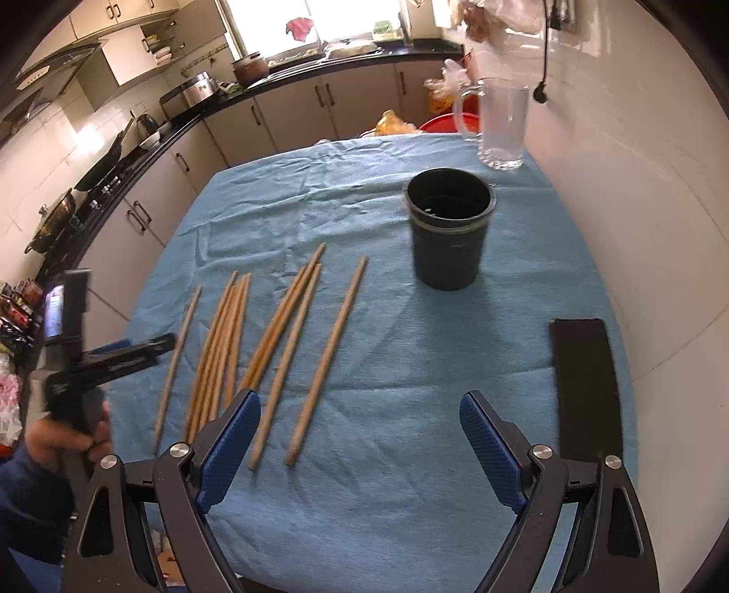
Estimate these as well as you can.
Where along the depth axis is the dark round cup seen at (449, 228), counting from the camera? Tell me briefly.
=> Roughly 204 millimetres.
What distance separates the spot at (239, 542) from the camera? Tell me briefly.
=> Maybe 180 millimetres.
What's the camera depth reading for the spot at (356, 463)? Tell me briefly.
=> About 211 millimetres.
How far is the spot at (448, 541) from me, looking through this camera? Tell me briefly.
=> Depth: 161 millimetres.
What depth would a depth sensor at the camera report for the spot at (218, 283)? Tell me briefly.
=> Around 353 millimetres.
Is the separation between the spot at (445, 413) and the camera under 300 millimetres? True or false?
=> True
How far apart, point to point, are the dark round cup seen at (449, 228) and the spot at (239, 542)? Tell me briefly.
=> Close to 336 millimetres.
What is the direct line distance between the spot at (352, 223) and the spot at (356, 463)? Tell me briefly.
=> I'd say 284 millimetres.
